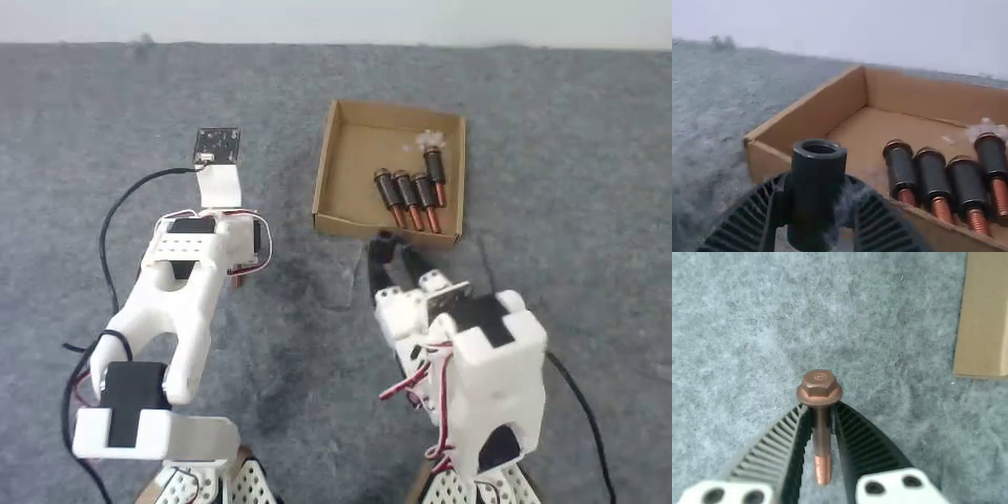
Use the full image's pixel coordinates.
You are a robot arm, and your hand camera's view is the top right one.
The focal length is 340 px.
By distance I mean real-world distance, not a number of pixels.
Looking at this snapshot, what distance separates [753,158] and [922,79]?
0.521 ft

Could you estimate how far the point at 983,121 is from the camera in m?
0.277

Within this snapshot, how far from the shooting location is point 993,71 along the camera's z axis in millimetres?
364

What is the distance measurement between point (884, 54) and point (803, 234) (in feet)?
1.031

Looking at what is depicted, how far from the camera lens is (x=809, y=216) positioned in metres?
0.113

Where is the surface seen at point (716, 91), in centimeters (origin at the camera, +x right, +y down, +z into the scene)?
(-12.6, -3.5, 34.4)

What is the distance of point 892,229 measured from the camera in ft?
0.314

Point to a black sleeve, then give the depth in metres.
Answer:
(818, 160), 0.105 metres

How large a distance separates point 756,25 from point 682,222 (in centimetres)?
31.6

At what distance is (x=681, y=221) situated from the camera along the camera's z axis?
193 millimetres

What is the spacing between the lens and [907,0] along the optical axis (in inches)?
14.16

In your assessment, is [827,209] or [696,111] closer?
[827,209]

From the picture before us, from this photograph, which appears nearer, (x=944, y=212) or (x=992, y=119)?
(x=944, y=212)

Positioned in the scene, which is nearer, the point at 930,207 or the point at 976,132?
the point at 930,207

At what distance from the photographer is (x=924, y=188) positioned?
204mm

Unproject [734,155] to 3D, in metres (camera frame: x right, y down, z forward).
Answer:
(-0.077, 0.021, 0.247)

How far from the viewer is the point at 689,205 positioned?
0.668 feet

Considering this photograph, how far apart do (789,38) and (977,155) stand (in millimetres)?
286
